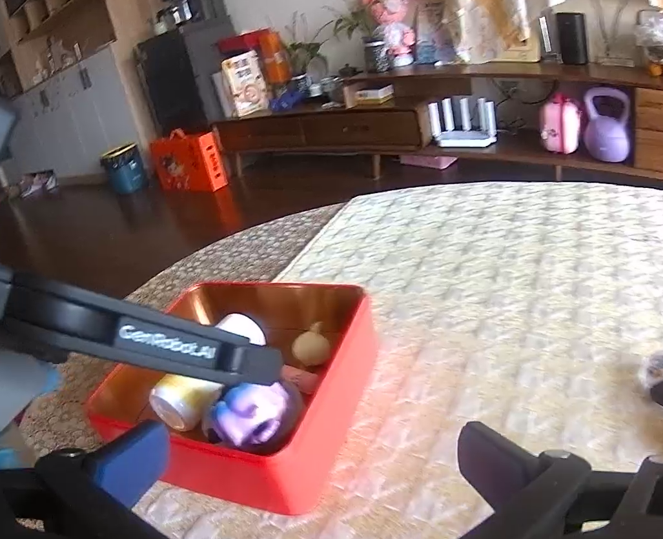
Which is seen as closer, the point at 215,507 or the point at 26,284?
the point at 26,284

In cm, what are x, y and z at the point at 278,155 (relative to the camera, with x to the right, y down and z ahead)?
(-29.3, -64.0, 264.8)

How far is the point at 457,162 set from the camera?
2.106 m

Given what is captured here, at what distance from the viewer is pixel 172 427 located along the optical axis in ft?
1.153

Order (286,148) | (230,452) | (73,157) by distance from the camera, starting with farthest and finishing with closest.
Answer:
(73,157), (286,148), (230,452)

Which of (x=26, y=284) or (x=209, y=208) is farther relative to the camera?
(x=209, y=208)

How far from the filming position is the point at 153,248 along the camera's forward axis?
204.4 centimetres

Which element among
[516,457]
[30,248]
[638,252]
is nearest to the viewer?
[516,457]

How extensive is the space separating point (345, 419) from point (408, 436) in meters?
0.048

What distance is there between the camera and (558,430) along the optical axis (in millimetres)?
299

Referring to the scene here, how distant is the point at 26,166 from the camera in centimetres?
403.2

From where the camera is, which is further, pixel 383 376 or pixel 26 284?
pixel 383 376

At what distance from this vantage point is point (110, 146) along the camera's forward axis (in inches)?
120.52

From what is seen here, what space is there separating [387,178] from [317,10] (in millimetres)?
923

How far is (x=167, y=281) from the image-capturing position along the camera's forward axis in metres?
0.633

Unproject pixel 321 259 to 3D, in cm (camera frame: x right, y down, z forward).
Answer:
(-1.2, -1.3, 58.2)

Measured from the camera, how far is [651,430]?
0.274 metres

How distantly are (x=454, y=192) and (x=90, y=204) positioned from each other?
2.962m

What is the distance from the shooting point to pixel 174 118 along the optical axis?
8.491ft

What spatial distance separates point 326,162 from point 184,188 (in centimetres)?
81.6

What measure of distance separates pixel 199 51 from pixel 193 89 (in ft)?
0.694

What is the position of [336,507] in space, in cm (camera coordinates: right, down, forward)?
(0.4, 15.4, 28.6)
